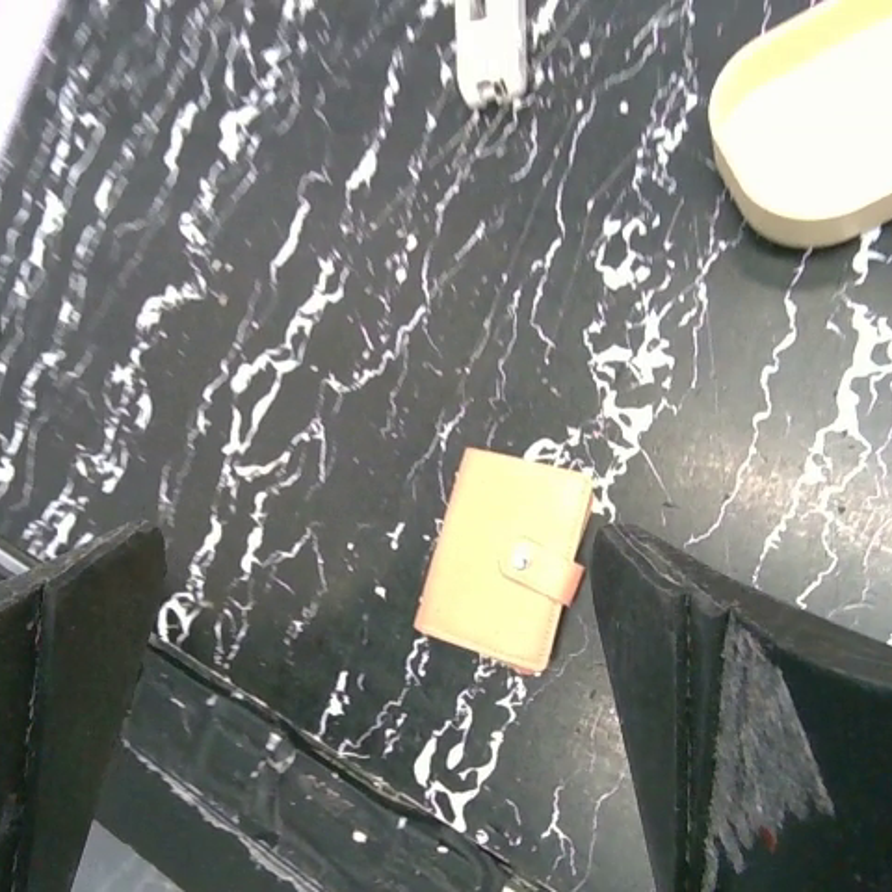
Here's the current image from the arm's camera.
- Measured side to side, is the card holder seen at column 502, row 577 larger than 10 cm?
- No
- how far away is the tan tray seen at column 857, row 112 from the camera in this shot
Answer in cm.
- Approx. 36.4 cm
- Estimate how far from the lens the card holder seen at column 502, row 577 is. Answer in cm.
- Approx. 38.4 cm
